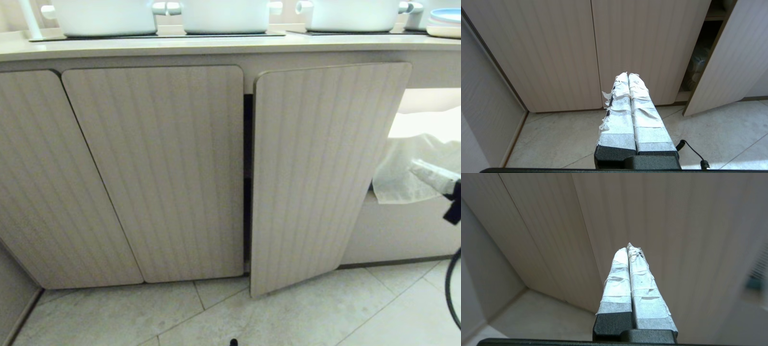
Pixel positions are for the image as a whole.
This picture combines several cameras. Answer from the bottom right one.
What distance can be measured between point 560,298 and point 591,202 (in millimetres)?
774

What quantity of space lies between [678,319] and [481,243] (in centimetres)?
120.7

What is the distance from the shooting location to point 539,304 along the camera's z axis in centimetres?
114.7

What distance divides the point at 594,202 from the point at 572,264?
341mm

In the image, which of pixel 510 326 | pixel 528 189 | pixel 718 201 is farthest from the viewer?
pixel 510 326

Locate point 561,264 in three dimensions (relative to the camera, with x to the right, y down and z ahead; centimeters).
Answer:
(-26.1, 2.0, 75.8)

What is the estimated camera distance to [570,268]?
2.453 feet

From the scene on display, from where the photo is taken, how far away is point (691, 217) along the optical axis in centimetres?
37.2

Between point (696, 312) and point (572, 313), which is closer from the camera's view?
point (696, 312)

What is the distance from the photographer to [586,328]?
0.939 m

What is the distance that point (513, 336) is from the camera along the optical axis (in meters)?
0.963

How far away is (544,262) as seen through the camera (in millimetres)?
825

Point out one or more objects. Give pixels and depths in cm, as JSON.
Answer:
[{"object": "fluted panel", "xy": [677, 233], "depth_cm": 41.3}]

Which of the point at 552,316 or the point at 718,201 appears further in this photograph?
the point at 552,316

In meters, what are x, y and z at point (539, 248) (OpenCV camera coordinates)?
(-0.372, -0.055, 0.759)

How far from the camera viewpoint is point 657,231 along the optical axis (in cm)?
43.5

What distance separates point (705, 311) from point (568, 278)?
636mm

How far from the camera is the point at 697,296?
51.4 centimetres
